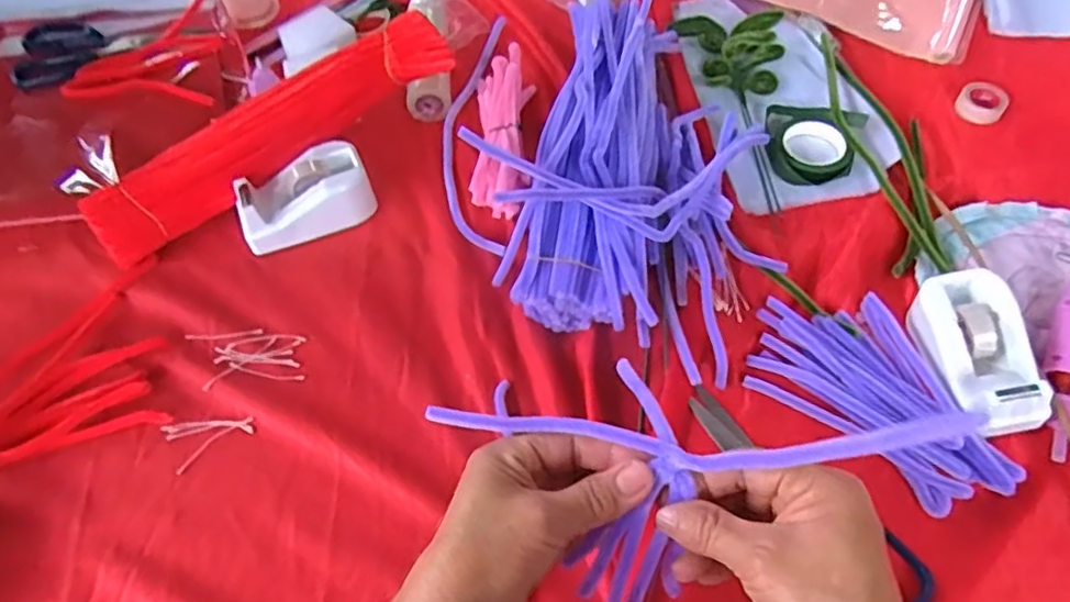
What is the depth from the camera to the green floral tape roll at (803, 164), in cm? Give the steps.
Edge pixels: (765, 121), (867, 121)
Real size parallel to the image plane ≈ 8.1 cm
Size in the image = 867 − 765 = 102 px
Focal length ≈ 690 px
Distance = focal length × real size ÷ size in the image = 690 × 8.1 ÷ 102 = 54.8 cm
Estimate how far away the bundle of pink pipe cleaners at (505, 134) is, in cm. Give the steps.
Edge pixels: (511, 42), (495, 218)
Real size parallel to the image plane ≈ 14.4 cm
Size in the image = √((511 − 495)² + (218 − 42)²) = 177 px
Distance = focal length × real size ÷ size in the image = 690 × 14.4 ÷ 177 = 56.1 cm
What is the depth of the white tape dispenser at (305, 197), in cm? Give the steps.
Edge pixels: (238, 218), (367, 175)
Real size parallel to the image plane ≈ 10.4 cm
Size in the image = √((367 − 238)² + (218 − 175)²) = 136 px
Distance = focal length × real size ÷ size in the image = 690 × 10.4 ÷ 136 = 52.8 cm
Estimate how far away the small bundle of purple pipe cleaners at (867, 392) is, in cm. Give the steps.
Edge pixels: (764, 304), (1022, 483)
Real size parallel to the image plane ≈ 20.3 cm
Size in the image = √((1022 − 764)² + (483 − 304)²) = 314 px
Distance = focal length × real size ÷ size in the image = 690 × 20.3 ÷ 314 = 44.6 cm
